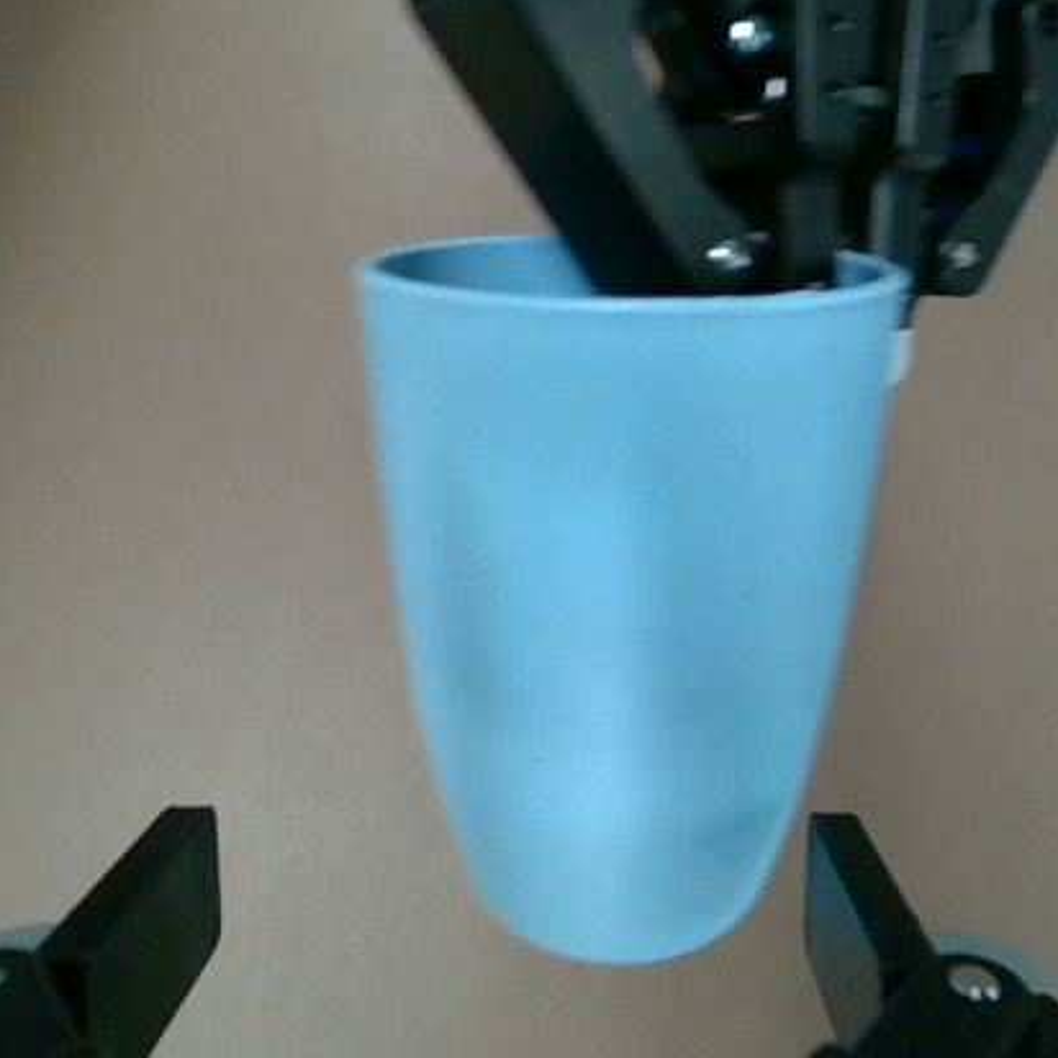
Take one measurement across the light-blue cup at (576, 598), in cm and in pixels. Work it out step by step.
Actual size ≈ 7.6 cm
Edges: (396, 588), (847, 615)
Size in pixels = √((847 − 396)² + (615 − 588)²) = 452 px
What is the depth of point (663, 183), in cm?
15.2
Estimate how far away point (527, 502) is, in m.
0.148
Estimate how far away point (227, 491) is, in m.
0.561
